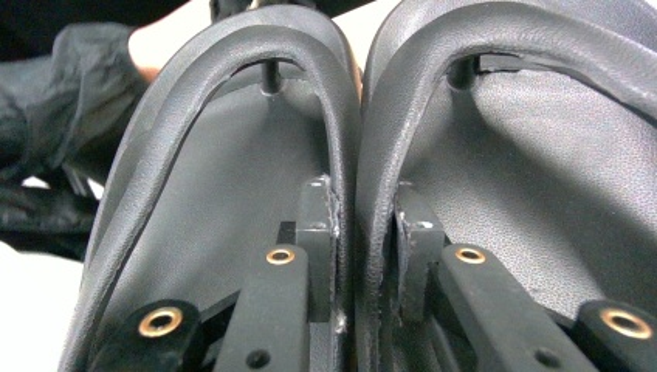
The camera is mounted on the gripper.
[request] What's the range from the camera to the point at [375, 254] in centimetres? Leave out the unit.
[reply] 8.6
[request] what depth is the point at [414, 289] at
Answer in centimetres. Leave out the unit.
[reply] 7.9
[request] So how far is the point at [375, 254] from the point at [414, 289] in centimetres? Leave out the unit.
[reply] 1.2
